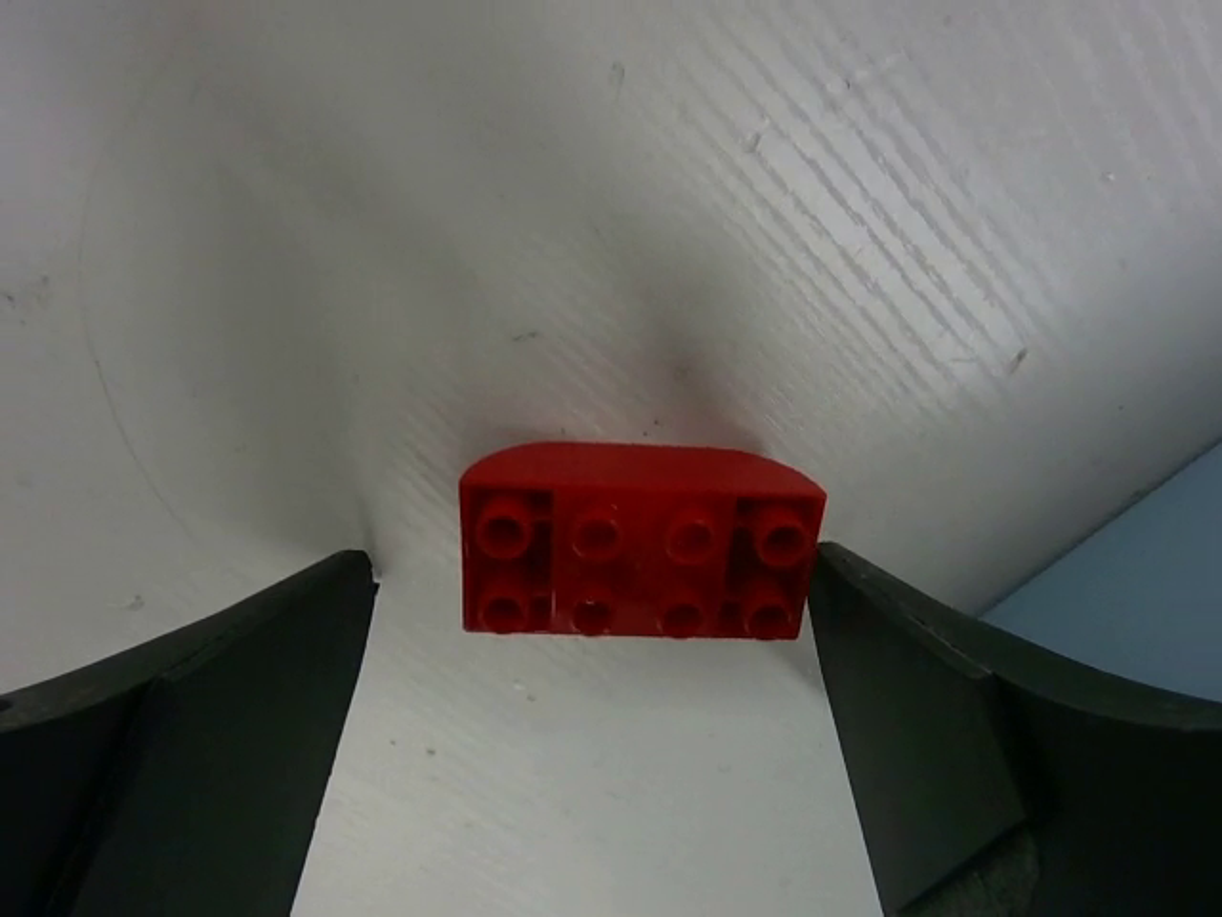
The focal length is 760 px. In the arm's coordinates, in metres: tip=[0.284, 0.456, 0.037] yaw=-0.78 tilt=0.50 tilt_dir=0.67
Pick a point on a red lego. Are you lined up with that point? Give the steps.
Red lego: pixel (592, 539)
Going straight down, the gripper lands at: (588, 561)
Error right in the image ≈ 0.000 m
Error up in the image ≈ 0.014 m
Image right, in the arm's axes = (cos(yaw), sin(yaw)) = (cos(-0.78), sin(-0.78)) = (0.711, -0.703)
Image up, in the arm's axes = (-sin(yaw), cos(yaw)) = (0.703, 0.711)
Move = error right · image right + error up · image up = 0.000 · (0.711, -0.703) + 0.014 · (0.703, 0.711) = (0.010, 0.010) m
Goal = tip + move = (0.284, 0.456) + (0.010, 0.010) = (0.294, 0.466) m
Length of the move = √(0.010² + 0.010²) = 0.014 m
Lined up (within 0.02 m)? 0.014 < 0.02, so yes
